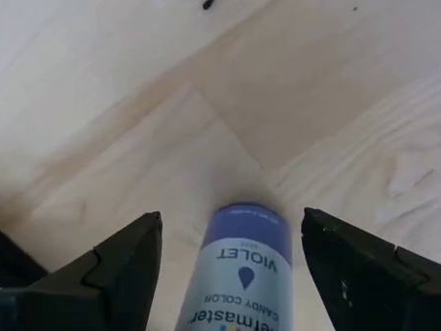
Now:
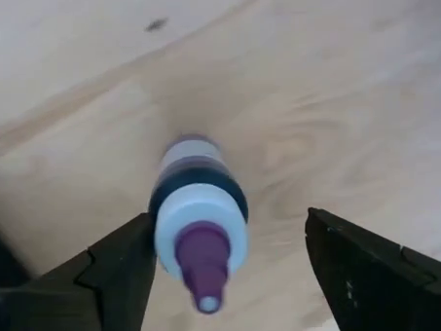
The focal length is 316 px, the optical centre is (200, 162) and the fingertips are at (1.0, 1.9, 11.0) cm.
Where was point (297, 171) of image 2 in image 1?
out of view
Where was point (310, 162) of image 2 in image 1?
out of view
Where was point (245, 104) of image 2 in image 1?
[364, 104]
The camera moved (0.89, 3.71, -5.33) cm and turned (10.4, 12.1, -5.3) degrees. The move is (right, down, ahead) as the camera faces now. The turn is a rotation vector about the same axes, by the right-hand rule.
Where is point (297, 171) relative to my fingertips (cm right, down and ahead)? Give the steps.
Same point in image 1: out of view, so can't triangulate
Depth ≈ 18.7 cm
Right of the camera = (x - centre x) * depth / focal length = (297 - 200) * 18.7 / 316 = 5.7 cm
Down from the camera = (y - centre y) * depth / focal length = (171 - 162) * 18.7 / 316 = 0.5 cm
Offset = (right, down, depth) - fingertips = (5.7, 0.5, 18.7) - (1.0, 1.9, 11.0) = (4.7, -1.4, 7.7) cm
If I closed now, would that point be between the fingertips? no
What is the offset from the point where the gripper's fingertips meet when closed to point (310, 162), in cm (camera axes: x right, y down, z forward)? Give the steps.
Same point in image 1: out of view, so can't triangulate
Depth ≈ 18.6 cm
Right of the camera = (x - centre x) * depth / focal length = (310 - 200) * 18.6 / 316 = 6.5 cm
Down from the camera = (y - centre y) * depth / focal length = (162 - 162) * 18.6 / 316 = 0.0 cm
Offset = (right, down, depth) - fingertips = (6.5, 0.0, 18.6) - (1.0, 1.9, 11.0) = (5.5, -1.9, 7.6) cm
If I closed now, would that point be between the fingertips? no
